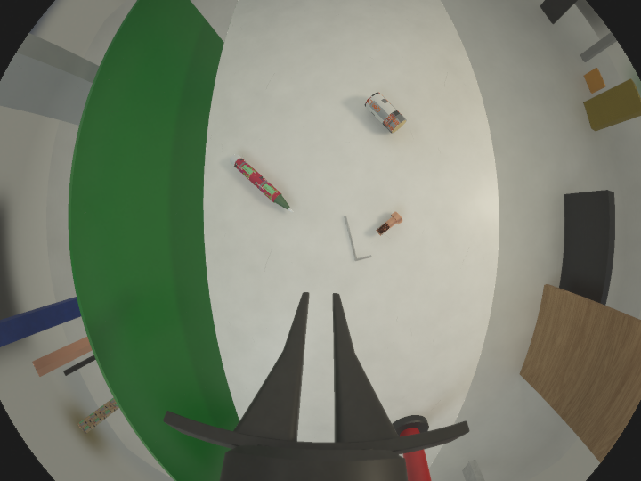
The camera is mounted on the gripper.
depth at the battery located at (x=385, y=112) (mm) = 278
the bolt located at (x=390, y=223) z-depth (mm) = 307
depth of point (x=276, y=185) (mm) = 338
